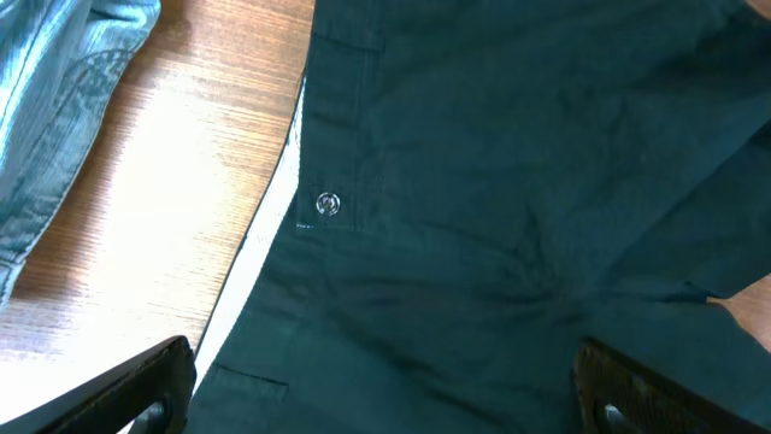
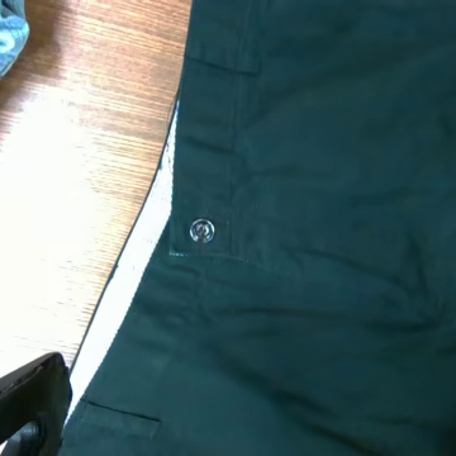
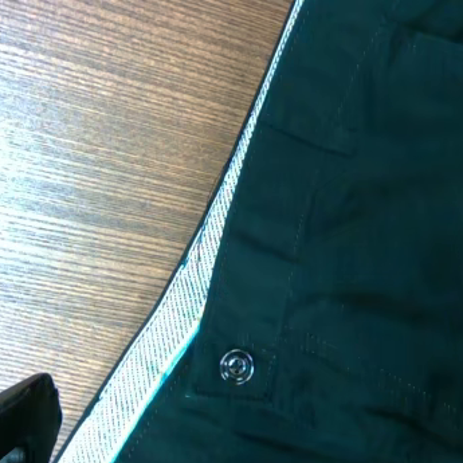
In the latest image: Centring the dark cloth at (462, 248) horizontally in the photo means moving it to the left.
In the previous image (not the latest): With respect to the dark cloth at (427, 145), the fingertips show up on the left side of the frame.
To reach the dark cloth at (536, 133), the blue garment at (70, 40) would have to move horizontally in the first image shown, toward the right.
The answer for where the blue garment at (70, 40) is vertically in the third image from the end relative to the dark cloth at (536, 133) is up.
